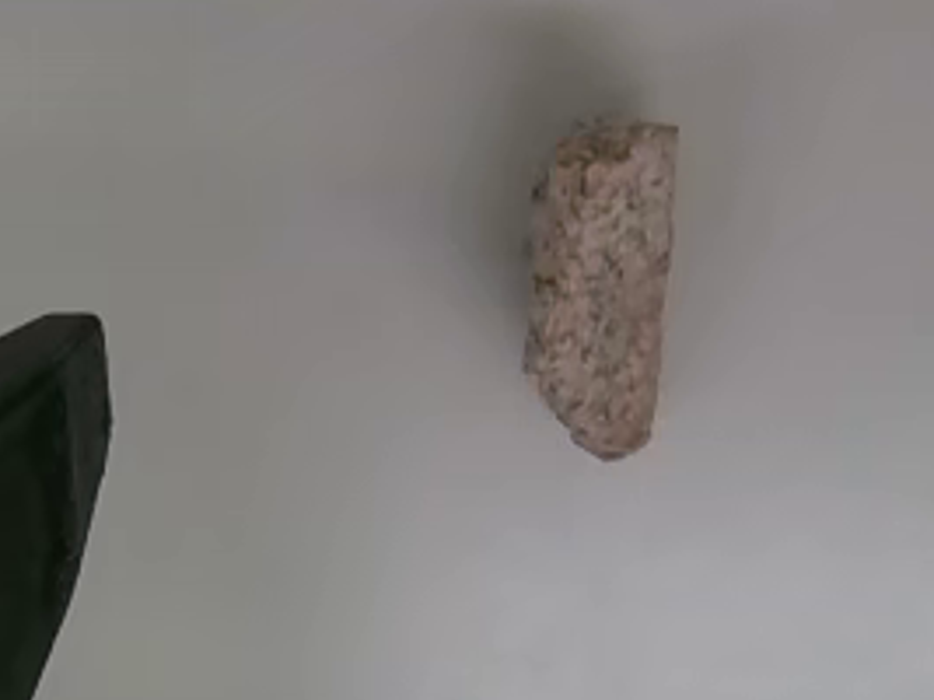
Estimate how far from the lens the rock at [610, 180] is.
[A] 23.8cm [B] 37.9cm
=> A
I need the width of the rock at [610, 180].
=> 2.3cm.
